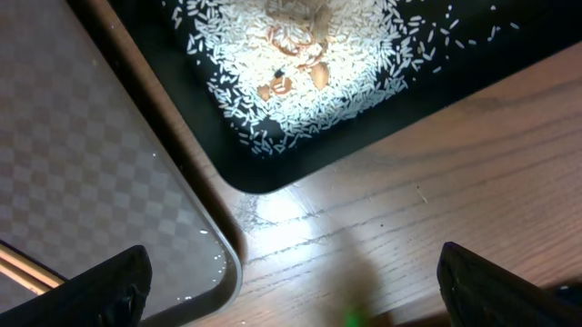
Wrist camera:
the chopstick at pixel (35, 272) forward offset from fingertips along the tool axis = 11.2 cm
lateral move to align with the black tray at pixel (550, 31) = Right 15.5 cm
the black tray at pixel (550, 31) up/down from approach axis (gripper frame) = Up 7.0 cm
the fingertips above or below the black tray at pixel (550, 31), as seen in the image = Below
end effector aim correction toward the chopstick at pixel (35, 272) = Left 21.4 cm; down 11.6 cm
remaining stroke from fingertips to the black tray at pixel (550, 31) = 12.0 cm
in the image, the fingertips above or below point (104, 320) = Above
